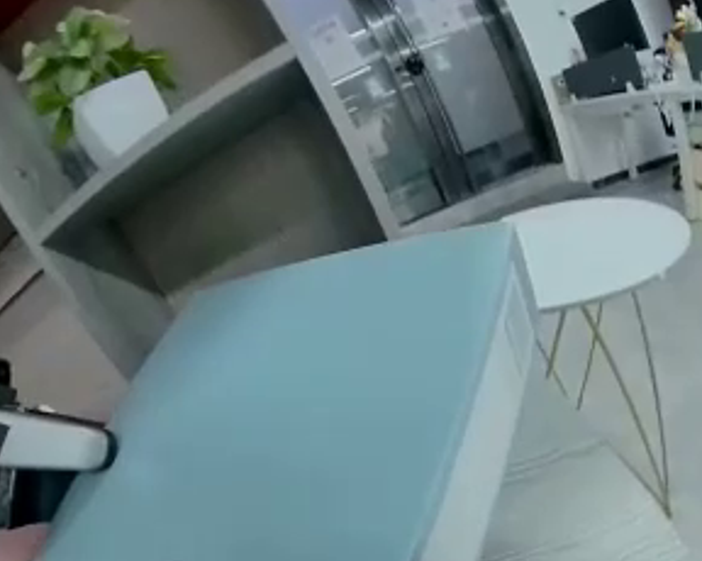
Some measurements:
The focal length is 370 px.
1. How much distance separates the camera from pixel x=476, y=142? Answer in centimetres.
It's about 301.6 centimetres away.
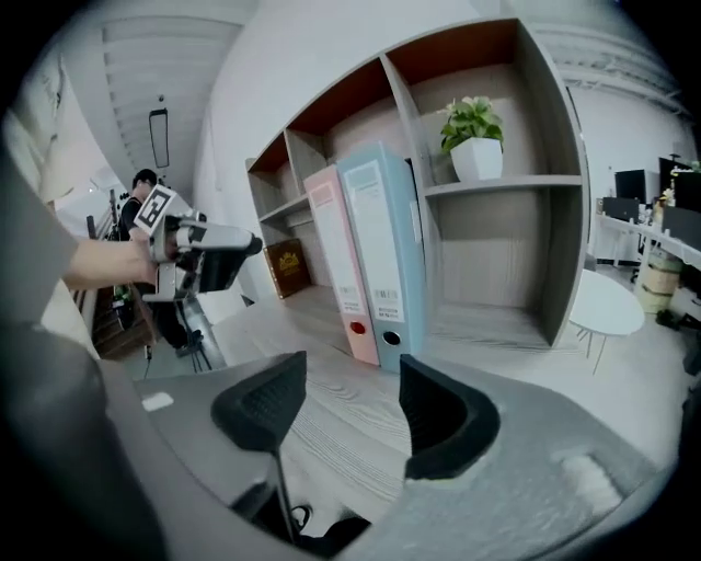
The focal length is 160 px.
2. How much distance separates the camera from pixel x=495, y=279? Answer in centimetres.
It's about 31.2 centimetres away.
